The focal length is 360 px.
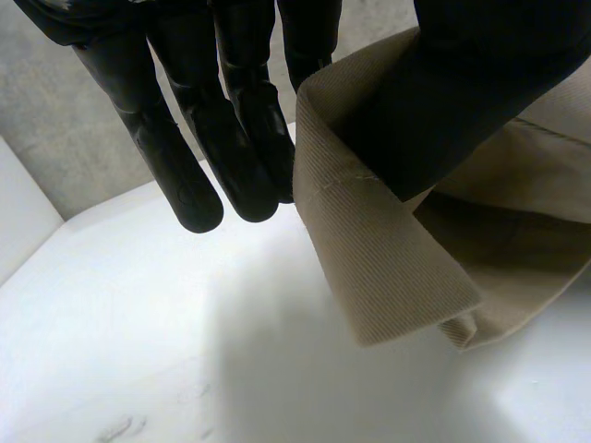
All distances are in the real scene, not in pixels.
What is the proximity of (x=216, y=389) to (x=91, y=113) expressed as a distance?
550mm

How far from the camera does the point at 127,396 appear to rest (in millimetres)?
308

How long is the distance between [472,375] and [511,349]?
3.8cm

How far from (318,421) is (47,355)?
29.2 cm

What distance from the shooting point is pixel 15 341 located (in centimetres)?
39.7

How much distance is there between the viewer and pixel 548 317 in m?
0.285

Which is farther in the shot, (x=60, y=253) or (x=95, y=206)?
(x=95, y=206)

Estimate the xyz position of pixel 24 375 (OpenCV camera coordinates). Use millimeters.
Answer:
(-268, 149, 355)

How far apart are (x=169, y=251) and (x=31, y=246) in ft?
0.931

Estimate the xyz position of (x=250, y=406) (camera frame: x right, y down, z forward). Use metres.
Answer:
(-0.035, 0.140, 0.278)

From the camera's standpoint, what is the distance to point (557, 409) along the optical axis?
0.235 metres

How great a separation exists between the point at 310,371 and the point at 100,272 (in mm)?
324

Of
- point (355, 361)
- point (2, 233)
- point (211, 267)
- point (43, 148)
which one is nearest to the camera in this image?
point (355, 361)

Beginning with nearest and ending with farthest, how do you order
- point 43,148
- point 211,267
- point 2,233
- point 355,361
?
point 355,361, point 211,267, point 2,233, point 43,148

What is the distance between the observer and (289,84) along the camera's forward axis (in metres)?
0.670

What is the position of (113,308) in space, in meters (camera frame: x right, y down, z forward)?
(-0.204, 0.094, 0.402)

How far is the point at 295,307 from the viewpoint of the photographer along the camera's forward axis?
34.4 centimetres

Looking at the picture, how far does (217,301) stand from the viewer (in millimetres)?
373

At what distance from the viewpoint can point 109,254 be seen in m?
0.497

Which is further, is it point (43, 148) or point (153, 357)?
point (43, 148)

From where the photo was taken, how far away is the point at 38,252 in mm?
565

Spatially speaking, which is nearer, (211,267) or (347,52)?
(211,267)

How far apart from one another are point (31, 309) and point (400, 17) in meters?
0.741
